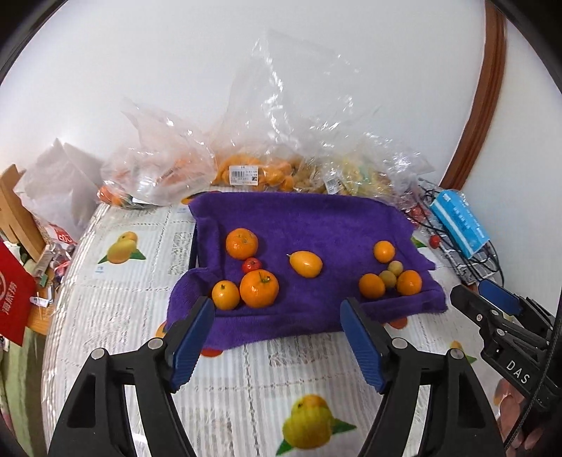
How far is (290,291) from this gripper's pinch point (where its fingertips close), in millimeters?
137

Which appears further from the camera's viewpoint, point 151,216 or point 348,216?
point 348,216

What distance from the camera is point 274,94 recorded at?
190 mm

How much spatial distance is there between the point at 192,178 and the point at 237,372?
0.836 ft

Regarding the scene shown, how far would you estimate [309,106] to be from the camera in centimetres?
26.8

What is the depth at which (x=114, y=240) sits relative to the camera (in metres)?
0.279

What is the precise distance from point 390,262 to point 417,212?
163 millimetres

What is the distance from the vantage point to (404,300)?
0.234 meters

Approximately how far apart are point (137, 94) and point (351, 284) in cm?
54.7

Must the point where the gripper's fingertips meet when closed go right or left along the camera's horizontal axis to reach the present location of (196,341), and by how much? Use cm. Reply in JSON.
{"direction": "left", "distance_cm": 3.6}

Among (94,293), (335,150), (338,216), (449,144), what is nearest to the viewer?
(94,293)

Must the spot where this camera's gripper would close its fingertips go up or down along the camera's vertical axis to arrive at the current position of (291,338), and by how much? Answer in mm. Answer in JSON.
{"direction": "down", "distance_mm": 72}

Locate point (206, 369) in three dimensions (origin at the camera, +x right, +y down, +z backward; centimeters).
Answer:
(-7.6, 13.2, -19.2)

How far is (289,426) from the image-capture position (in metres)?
0.159

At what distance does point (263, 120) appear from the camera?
210mm

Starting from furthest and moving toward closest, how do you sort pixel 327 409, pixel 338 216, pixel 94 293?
pixel 338 216
pixel 94 293
pixel 327 409

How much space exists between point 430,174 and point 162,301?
76.7cm

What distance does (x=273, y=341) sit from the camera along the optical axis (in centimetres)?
22.4

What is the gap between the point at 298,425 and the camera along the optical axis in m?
0.161

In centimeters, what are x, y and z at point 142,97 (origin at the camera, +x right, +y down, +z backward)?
(-28.7, -31.2, -31.2)

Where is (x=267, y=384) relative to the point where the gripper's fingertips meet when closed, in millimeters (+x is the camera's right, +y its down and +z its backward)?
(-10, 111, -60)

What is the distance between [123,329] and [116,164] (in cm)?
25.6

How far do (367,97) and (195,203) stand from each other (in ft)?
1.422

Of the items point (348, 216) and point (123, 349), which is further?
point (348, 216)

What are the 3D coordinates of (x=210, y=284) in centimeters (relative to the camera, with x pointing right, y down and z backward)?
(-7.9, 4.7, -24.3)

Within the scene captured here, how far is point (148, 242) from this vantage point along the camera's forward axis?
289 millimetres

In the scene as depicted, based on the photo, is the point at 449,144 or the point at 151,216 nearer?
the point at 151,216
